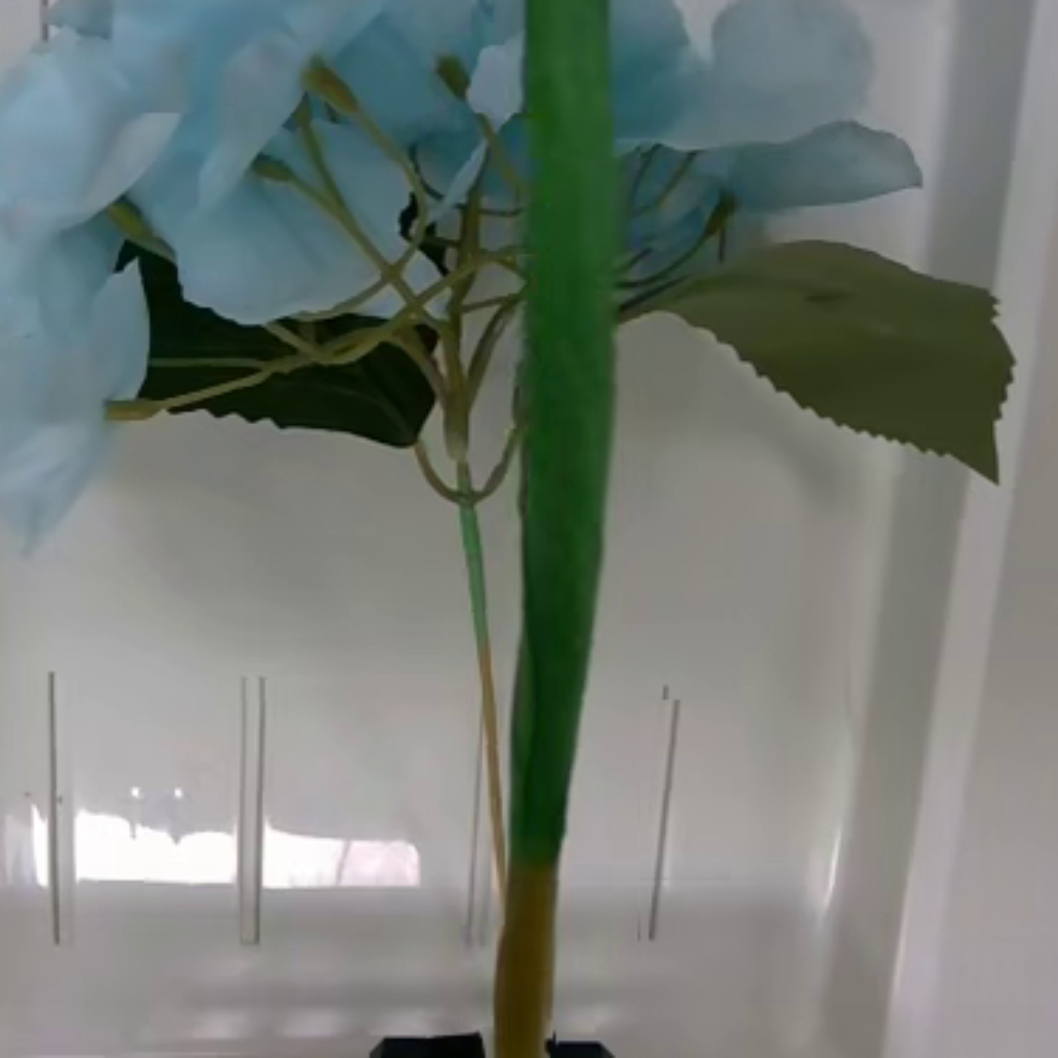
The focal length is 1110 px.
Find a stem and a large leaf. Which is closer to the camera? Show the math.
Stem: pixel (469, 529), depth: about 27.3 cm
Large leaf: pixel (859, 339), depth: about 21.9 cm
Depths: 21.9 < 27.3
Closer: large leaf
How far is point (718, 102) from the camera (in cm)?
21.4
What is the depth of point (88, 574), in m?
0.268
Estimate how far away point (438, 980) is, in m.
0.302
